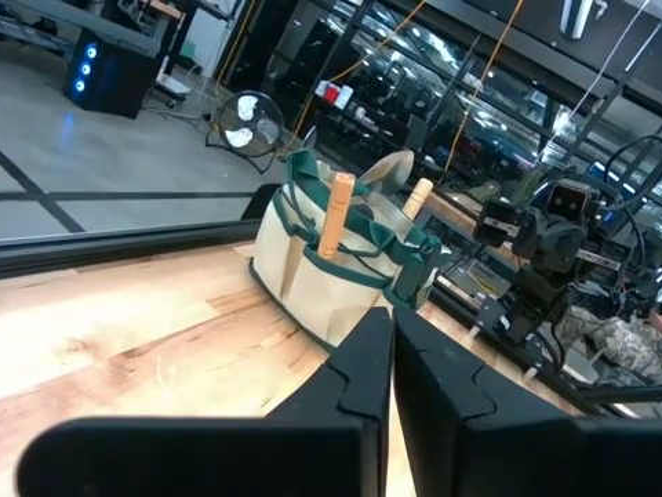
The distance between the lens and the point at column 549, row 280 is 27.4 inches.
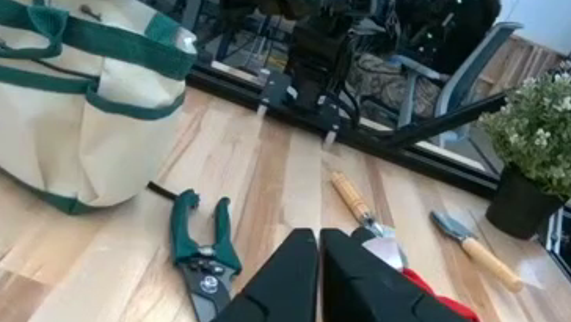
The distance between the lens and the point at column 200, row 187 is 19.9 inches.
